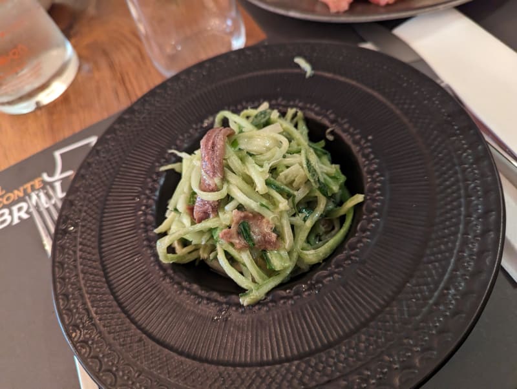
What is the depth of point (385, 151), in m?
0.242
